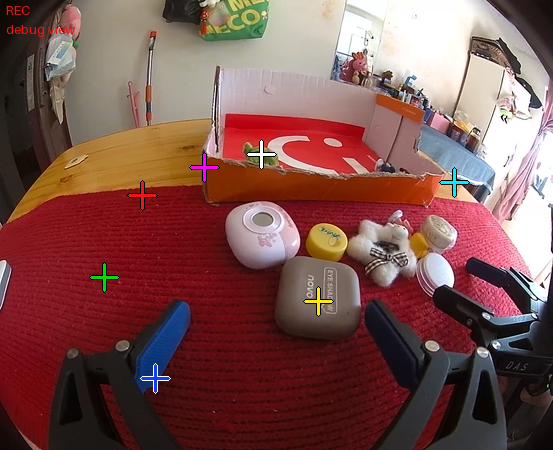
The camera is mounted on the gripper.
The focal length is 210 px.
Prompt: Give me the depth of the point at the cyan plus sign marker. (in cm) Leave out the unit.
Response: 37.3

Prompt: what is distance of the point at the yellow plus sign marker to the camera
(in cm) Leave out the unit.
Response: 10.8

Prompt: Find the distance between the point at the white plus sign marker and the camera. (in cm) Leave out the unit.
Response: 18.0

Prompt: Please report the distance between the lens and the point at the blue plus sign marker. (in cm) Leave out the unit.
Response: 6.3

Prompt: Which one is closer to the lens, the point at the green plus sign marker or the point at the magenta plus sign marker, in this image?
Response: point at the green plus sign marker

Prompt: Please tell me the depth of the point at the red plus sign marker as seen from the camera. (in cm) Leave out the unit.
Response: 17.8

